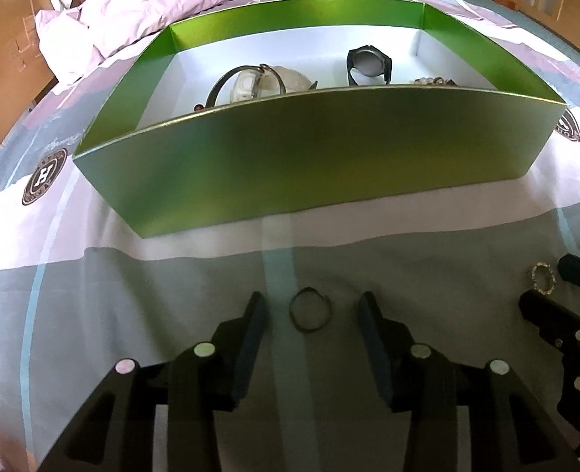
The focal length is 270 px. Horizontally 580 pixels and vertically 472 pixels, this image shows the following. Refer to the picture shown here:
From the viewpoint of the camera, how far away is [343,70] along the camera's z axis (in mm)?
227

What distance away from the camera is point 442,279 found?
0.396ft

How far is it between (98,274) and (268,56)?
24.8cm

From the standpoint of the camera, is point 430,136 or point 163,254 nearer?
point 430,136

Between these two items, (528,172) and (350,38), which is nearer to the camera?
(528,172)

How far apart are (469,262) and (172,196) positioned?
15.5 cm

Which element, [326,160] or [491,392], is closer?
[491,392]

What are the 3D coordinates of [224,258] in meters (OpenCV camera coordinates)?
(-0.034, 0.012, 0.140)

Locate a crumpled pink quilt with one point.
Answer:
[142,14]

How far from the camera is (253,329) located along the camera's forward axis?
0.10 metres

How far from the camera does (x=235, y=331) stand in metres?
0.09

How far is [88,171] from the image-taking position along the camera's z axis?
0.318 feet

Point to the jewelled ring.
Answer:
(548, 289)

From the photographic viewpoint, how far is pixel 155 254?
0.476 ft

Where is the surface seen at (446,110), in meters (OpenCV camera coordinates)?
(0.067, -0.055, 0.096)

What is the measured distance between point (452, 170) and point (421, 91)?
0.06m

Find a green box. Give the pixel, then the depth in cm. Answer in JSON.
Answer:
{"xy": [311, 156], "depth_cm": 11.5}

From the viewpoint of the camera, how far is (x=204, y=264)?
0.14 metres

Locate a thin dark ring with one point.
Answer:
[292, 313]

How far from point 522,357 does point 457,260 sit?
0.07 m

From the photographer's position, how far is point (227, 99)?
21.6cm

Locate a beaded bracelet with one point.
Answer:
(433, 81)
